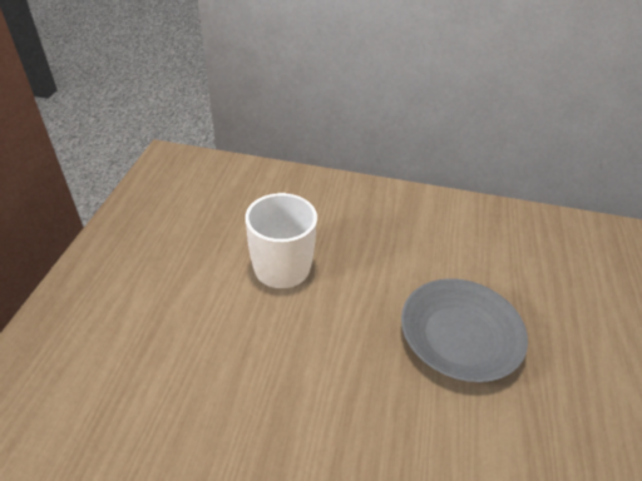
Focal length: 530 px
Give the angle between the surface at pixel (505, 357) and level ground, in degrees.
around 34 degrees
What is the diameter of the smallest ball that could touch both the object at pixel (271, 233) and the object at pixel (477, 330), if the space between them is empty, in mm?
around 130 millimeters
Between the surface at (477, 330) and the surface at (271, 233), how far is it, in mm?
around 292 millimeters
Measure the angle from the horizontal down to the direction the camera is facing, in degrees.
around 45 degrees
